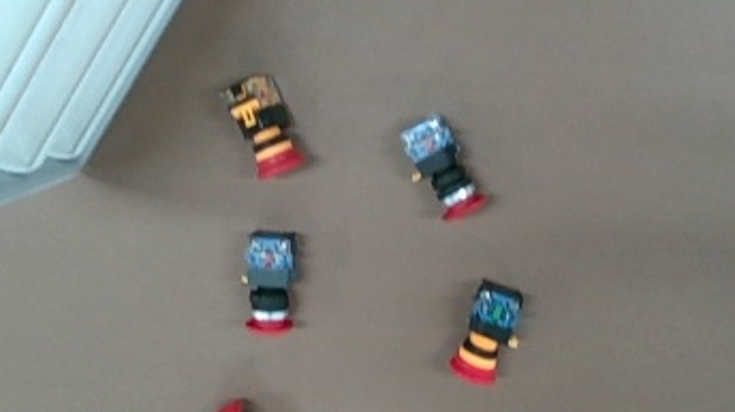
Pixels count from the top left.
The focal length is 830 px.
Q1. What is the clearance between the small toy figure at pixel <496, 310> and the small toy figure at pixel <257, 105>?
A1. 17 cm

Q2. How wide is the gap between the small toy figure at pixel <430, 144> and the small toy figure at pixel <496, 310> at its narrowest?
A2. 6 cm

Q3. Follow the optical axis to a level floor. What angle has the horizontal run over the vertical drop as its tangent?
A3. 13 degrees

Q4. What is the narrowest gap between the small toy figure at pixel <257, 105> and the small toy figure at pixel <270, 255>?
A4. 4 cm

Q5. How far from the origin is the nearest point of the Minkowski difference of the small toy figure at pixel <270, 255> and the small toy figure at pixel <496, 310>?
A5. 13 cm

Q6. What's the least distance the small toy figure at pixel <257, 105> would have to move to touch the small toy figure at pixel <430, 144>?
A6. 8 cm

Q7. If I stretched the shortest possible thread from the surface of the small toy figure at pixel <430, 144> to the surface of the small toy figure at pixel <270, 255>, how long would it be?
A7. 11 cm

